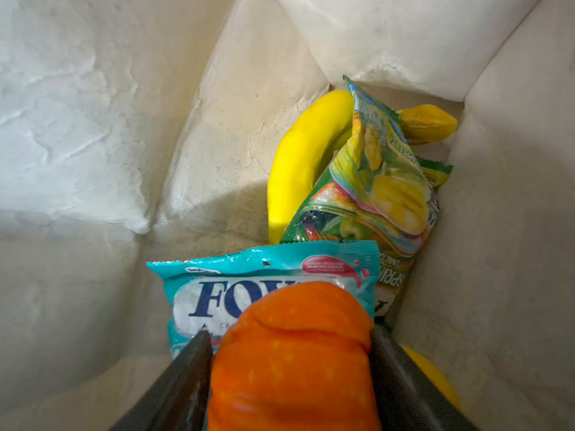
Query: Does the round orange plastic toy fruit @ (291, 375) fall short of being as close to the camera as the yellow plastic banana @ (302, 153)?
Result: No.
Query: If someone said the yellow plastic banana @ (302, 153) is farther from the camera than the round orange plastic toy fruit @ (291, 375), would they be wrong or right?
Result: Right.
